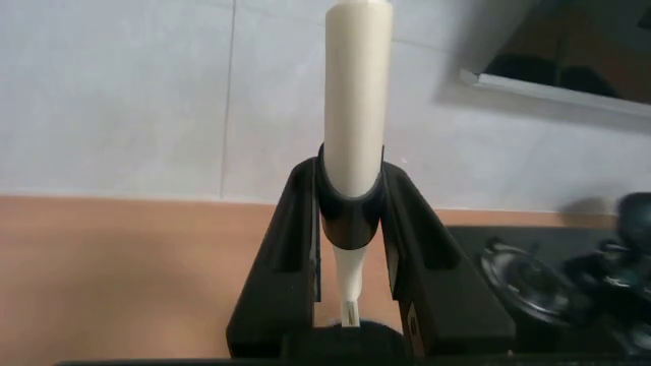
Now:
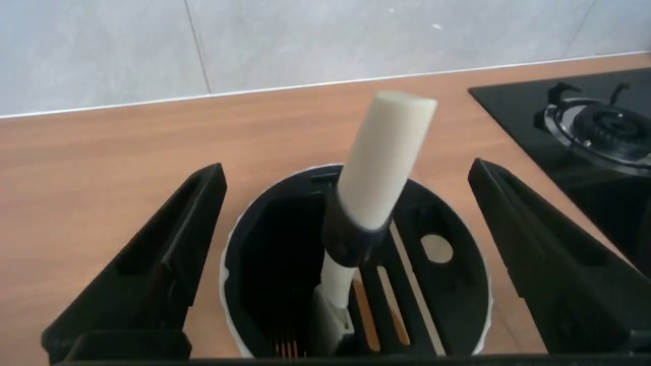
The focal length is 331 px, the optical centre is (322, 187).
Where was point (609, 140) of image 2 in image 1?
[526, 288]
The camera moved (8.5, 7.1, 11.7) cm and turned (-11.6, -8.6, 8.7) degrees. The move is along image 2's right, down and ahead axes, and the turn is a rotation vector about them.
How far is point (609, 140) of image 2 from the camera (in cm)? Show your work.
Match in image 1: (526, 288)
Lens distortion: too large to triangulate
Estimated depth ~ 43.7 cm
